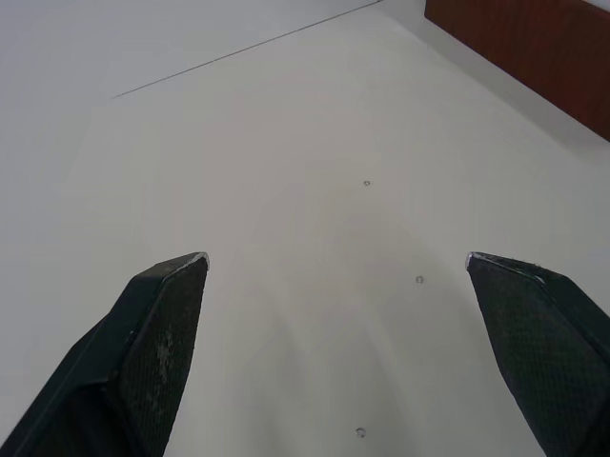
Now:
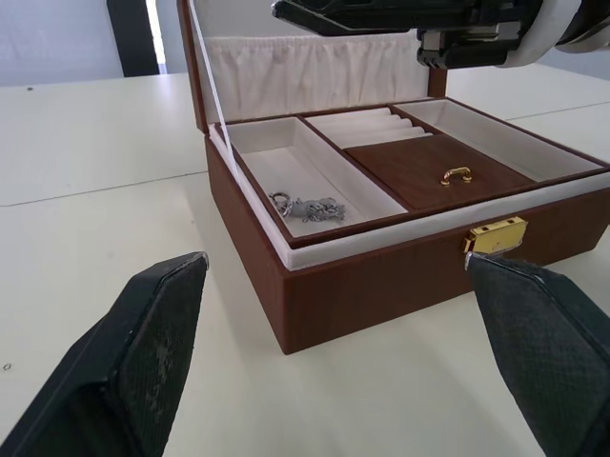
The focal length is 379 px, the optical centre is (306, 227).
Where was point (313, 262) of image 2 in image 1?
out of view
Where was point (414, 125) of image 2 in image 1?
out of view
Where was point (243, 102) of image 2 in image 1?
out of view
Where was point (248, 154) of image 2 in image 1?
out of view
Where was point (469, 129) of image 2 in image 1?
out of view
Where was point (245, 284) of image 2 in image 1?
[530, 93]
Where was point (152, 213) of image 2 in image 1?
[378, 44]
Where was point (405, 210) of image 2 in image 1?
out of view
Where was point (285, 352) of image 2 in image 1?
out of view
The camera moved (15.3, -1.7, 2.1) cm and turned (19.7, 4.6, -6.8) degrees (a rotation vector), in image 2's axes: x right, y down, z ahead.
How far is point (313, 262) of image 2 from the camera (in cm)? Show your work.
Match in image 1: out of view, so can't triangulate
Depth ≈ 15.6 cm
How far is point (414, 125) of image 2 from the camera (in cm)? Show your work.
Match in image 1: out of view, so can't triangulate
Depth ≈ 28.8 cm
